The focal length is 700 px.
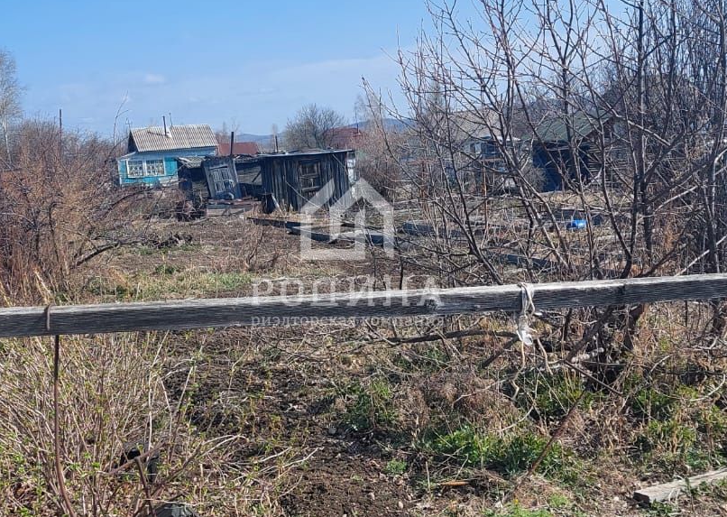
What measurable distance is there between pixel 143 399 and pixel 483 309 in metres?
1.72

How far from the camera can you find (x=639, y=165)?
430cm

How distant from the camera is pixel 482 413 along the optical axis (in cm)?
415

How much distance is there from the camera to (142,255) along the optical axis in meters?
13.3

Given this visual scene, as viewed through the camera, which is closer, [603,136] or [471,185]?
[603,136]

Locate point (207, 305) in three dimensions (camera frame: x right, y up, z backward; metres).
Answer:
(-0.65, -0.19, -2.88)

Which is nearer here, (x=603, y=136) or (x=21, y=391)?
(x=21, y=391)

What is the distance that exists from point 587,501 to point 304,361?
9.23ft

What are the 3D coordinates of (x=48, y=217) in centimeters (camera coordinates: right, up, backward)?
(-368, 47, -806)

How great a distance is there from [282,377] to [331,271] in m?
5.41

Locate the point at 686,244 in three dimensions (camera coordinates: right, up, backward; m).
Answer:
(2.30, 0.10, -5.03)

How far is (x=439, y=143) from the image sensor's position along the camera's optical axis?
4.94 metres

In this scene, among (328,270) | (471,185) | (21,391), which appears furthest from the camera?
(328,270)

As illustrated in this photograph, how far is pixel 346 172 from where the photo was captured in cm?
2675

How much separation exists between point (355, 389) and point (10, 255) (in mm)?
5011

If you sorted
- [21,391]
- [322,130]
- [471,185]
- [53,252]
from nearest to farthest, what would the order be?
[21,391]
[471,185]
[53,252]
[322,130]

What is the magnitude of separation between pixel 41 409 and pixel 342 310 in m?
1.42

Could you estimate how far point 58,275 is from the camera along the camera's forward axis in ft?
26.6

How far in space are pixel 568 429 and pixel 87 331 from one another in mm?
2622

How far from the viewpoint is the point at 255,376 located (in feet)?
17.6

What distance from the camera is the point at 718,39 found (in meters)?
5.01

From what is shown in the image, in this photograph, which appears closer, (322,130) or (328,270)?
(328,270)

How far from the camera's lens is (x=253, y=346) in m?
5.96
